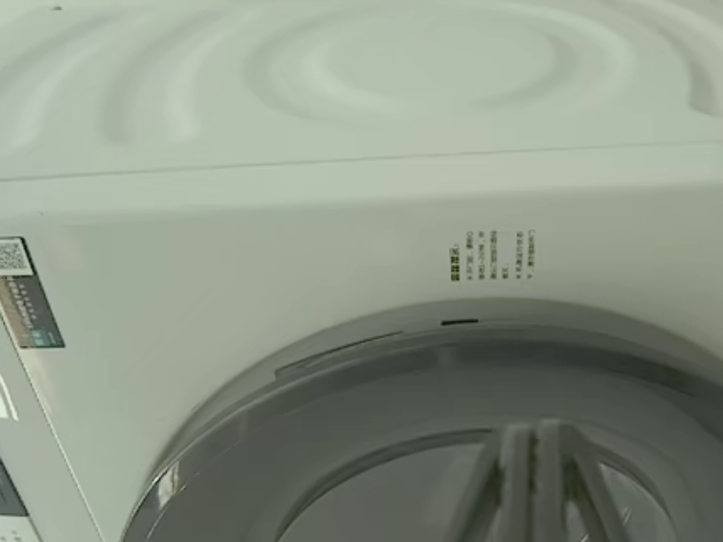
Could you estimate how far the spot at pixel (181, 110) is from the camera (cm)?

52 cm.

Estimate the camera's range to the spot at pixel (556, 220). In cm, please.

42 cm.

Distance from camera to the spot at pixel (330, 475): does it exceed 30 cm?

Yes.

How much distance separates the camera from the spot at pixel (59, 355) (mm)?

477 mm.

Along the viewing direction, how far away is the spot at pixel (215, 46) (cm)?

63 cm.

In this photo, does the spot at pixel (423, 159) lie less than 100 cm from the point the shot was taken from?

Yes.

